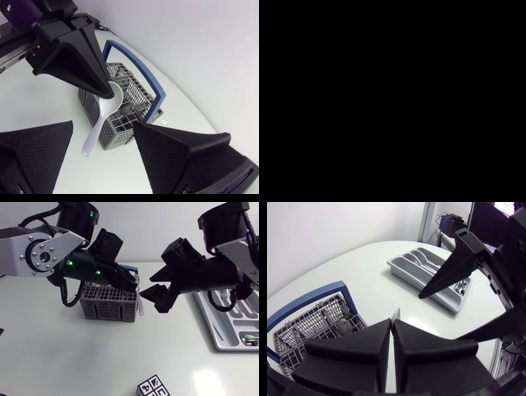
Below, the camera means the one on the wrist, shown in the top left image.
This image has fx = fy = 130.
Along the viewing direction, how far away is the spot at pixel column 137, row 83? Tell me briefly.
About 38 cm.
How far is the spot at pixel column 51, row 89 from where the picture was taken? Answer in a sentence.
I'd estimate 39 cm.
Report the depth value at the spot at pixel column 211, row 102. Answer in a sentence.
It's 57 cm away.
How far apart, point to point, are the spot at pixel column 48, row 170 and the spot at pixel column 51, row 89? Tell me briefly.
Just about 40 cm.
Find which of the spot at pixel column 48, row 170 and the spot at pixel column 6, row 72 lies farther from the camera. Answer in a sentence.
The spot at pixel column 6, row 72 is farther.
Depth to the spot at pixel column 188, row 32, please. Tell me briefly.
Roughly 54 cm from the viewpoint.
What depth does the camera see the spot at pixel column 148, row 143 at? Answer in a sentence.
It's roughly 9 cm from the lens.
